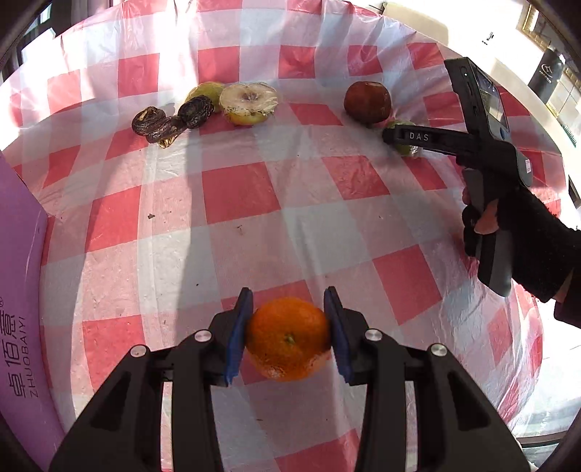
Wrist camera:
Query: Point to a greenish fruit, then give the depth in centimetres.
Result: (205, 93), 20.0 cm
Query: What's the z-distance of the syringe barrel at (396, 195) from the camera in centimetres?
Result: I'd need a view that shows the syringe barrel, and this one doesn't.
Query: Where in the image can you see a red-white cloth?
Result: (291, 218)
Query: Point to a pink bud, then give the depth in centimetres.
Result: There isn't a pink bud in this view.
